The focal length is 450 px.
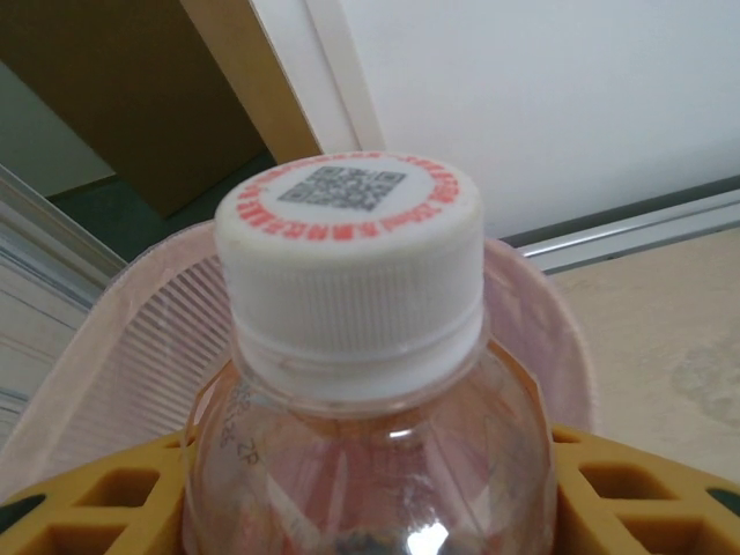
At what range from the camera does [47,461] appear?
216mm

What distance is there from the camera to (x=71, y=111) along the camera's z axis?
155.9cm

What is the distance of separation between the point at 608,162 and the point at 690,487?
536 mm

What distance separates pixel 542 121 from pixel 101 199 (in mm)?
2271

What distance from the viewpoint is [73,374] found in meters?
0.237

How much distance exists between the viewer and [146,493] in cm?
7.2

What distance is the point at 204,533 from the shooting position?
61mm

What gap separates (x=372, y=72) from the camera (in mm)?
395

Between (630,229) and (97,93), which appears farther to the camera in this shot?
(97,93)

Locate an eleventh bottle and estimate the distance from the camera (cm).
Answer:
[359, 266], 5.5 cm

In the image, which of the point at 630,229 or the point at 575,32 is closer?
the point at 575,32

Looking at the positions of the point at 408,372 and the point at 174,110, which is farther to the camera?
the point at 174,110

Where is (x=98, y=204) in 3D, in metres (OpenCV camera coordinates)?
(-1.287, -0.340, 2.158)

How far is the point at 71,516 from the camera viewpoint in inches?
2.35

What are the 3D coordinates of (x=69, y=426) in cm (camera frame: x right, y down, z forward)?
(-15.2, 7.8, 23.0)

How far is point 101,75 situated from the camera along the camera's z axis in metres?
1.507

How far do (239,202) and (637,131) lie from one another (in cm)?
53.8

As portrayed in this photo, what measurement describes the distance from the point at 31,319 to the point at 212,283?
0.200 m
